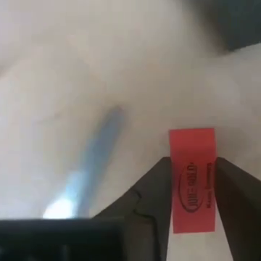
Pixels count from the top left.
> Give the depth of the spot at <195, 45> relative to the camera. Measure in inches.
~3.4 in
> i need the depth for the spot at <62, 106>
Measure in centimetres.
~10.3 cm
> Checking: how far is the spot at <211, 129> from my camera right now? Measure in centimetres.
~9.4 cm
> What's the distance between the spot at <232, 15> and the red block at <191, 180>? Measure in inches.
~2.6 in
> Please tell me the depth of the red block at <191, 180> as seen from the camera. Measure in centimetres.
~9.5 cm
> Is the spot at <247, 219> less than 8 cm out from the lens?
Yes
